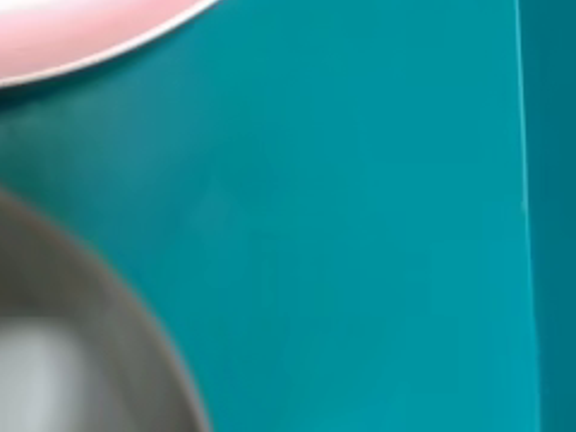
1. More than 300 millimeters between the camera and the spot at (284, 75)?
No.
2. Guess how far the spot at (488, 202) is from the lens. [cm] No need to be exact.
Around 19 centimeters.
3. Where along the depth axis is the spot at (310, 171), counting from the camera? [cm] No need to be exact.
Roughly 17 centimeters.
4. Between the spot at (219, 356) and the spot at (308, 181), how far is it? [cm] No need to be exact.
Around 4 centimeters, point to point.
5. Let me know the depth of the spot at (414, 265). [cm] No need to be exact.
19 centimeters.
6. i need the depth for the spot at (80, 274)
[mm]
Depth: 151 millimeters.
